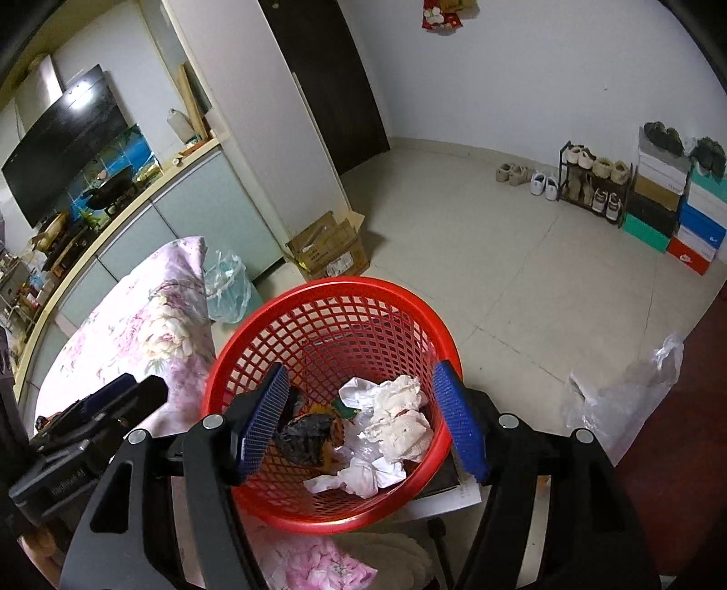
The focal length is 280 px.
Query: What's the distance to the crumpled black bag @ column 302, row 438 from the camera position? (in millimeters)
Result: Looks like 219 mm.
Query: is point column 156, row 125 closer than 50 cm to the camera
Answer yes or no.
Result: no
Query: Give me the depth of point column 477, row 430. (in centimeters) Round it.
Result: Point column 477, row 430 sits about 7 cm away.
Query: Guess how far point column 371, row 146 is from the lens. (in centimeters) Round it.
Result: Looks like 209 cm.
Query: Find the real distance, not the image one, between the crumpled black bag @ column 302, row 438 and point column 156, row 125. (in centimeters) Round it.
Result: They're about 179 cm apart.
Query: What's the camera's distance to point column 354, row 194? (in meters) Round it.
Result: Roughly 1.76 m.
